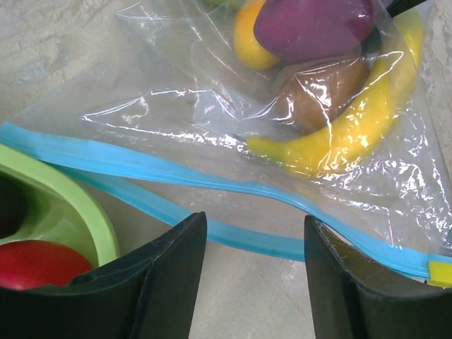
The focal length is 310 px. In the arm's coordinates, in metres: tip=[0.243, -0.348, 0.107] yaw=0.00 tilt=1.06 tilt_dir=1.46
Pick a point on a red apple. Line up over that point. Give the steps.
Red apple: pixel (29, 264)
Going straight down, the gripper lands at: (235, 226)
Error right in the picture ~ -0.110 m
Error up in the picture ~ -0.022 m
Picture right, in the arm's axes = (cos(yaw), sin(yaw)) = (cos(0.00), sin(0.00)) = (1.000, 0.000)
Picture up, in the arm's axes = (-sin(yaw), cos(yaw)) = (0.000, 1.000)
Move = error right * picture right + error up * picture up = -0.110 * (1.000, 0.000) + (-0.022) * (0.000, 1.000) = (-0.110, -0.022) m
Goal = tip + move = (0.243, -0.348) + (-0.110, -0.022) = (0.133, -0.370) m
Distance to move = sqrt((-0.110)**2 + (-0.022)**2) = 0.112 m
Already lined up (within 0.02 m)? 0.112 >= 0.02, so no
